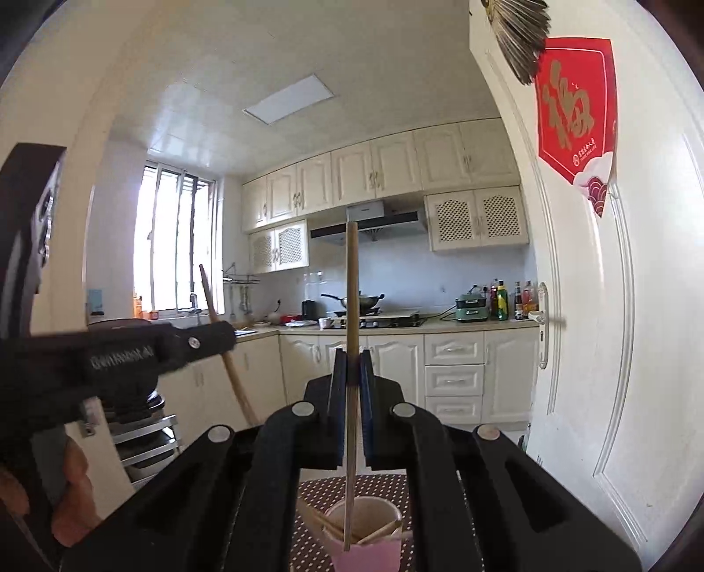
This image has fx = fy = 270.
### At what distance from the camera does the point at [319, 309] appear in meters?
Around 2.66 m.

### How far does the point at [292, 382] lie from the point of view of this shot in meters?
Its depth is about 2.21 m.

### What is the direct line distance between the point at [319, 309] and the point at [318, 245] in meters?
Close to 0.62 m.

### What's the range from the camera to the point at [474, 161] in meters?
Roughly 1.74 m from the viewpoint.

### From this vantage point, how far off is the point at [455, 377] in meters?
Its depth is about 1.66 m.

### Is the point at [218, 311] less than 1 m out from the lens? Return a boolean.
false

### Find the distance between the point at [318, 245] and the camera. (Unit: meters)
Its depth is about 2.60 m.

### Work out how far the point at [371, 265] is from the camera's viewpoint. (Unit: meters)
Somewhere near 2.45 m.

